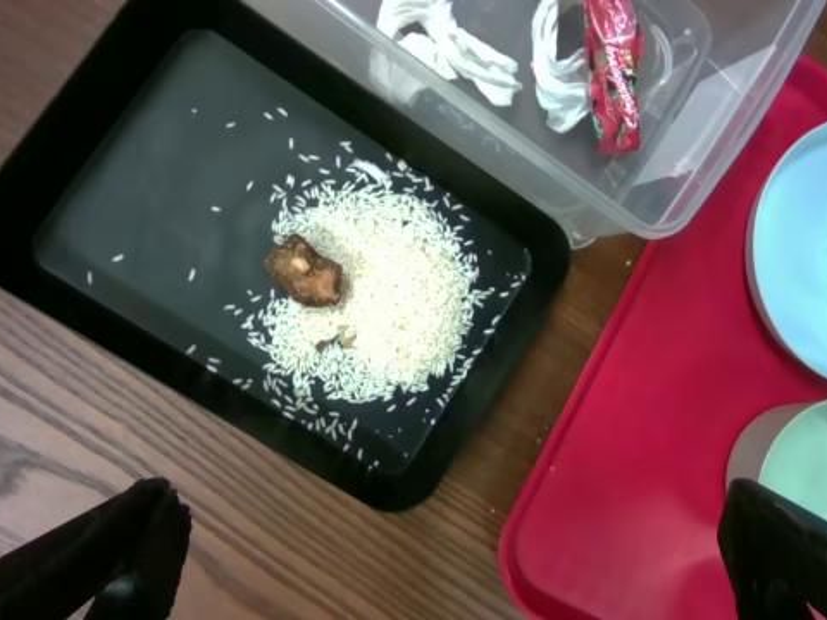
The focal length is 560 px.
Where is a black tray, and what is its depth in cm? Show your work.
Location: (130, 157)
Opposite edges: (54, 100), (494, 393)
Size in pixels = sqrt((494 - 54)^2 + (393 - 100)^2) = 529 px
True size: about 27.4 cm
Depth = focal length * true size / size in pixels = 560 * 27.4 / 529 = 29.0 cm
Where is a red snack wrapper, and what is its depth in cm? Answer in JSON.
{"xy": [615, 37], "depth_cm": 32.6}
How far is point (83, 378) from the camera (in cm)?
31.0
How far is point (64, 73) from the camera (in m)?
0.309
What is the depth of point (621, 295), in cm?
36.3
